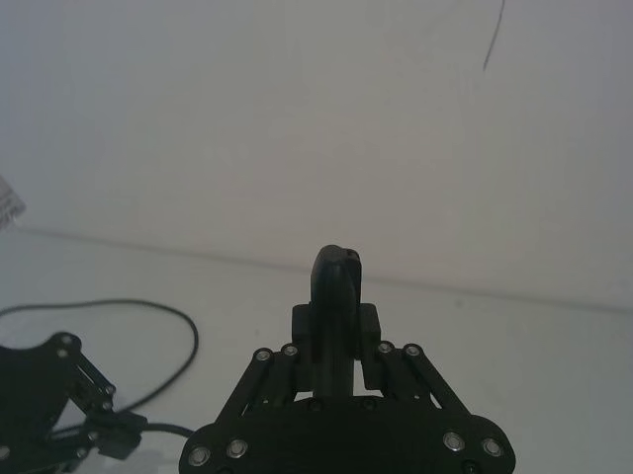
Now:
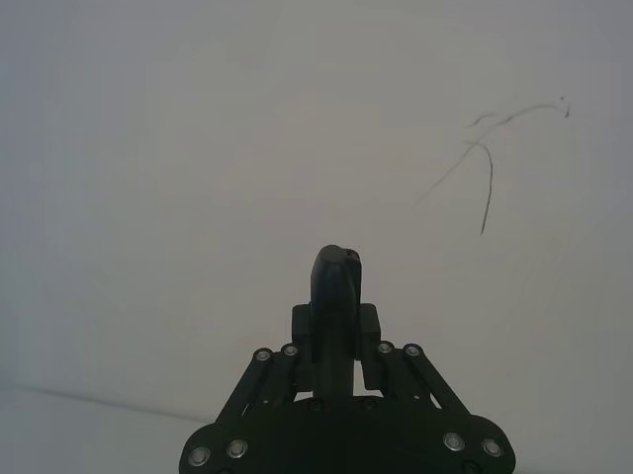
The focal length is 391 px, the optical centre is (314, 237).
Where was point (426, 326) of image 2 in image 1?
[417, 132]
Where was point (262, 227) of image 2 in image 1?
[257, 24]
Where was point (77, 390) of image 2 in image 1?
[68, 208]
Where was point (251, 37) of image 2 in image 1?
out of view
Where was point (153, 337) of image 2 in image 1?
[143, 149]
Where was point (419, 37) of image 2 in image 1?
out of view
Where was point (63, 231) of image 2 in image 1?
[30, 27]
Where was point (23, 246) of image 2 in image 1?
out of view
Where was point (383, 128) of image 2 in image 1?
out of view
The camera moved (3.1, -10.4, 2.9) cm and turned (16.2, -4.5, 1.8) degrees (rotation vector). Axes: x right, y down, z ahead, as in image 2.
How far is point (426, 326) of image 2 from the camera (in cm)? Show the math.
In image 1: (417, 132)
Lens distortion: small
Without the rotation = (417, 132) rotated by (-16.2, 4.5, -1.8) degrees = (445, 240)
Disparity in y = 240 - 326 = -86 px
Pixels from centre = 240 - 237 = 3 px
Depth = (focal length * move down - pixels from centre * move ahead) / disparity = (391 * (-10.4) - 3 * 2.9) / (-86) = (-4066.4 - 8.7) / (-86) = -4075.1 / (-86) = 47.4 cm
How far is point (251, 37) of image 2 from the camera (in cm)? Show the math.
In image 1: out of view, so can't triangulate
Depth by eye ~ 47.4 cm
